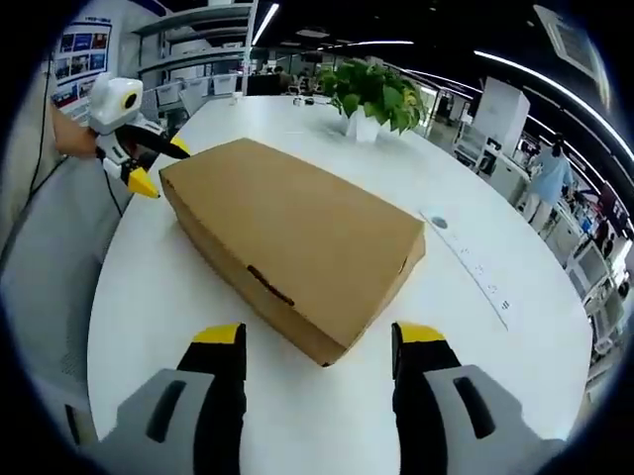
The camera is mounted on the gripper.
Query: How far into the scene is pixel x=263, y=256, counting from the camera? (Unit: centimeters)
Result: 13.7
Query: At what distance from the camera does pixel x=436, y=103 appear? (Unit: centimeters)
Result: 436.8
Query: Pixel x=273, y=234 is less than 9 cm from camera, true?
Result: nope
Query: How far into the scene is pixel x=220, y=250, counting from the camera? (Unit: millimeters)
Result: 153
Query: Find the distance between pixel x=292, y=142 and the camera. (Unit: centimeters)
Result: 55.9
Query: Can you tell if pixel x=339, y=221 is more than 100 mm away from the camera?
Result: yep
